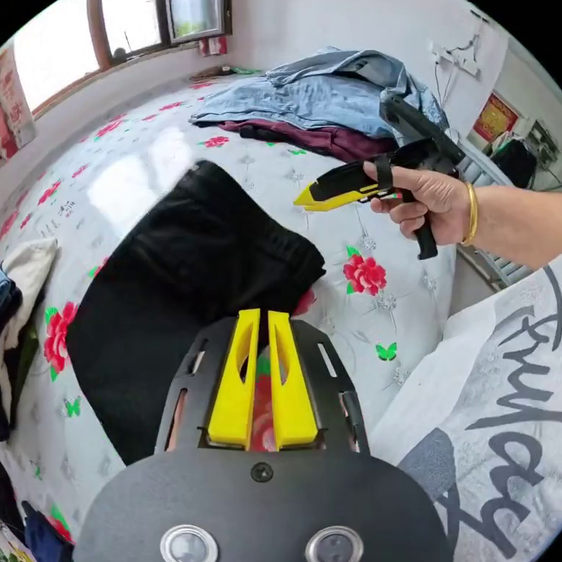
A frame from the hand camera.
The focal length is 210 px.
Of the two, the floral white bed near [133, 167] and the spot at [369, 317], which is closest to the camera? The spot at [369, 317]
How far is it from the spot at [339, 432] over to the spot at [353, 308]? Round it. 28 cm
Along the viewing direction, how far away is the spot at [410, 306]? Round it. 33 cm
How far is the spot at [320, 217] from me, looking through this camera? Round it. 41 cm
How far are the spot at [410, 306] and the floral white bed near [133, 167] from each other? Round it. 83 cm
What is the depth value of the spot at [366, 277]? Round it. 35 cm
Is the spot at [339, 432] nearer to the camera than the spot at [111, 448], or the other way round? The spot at [339, 432]
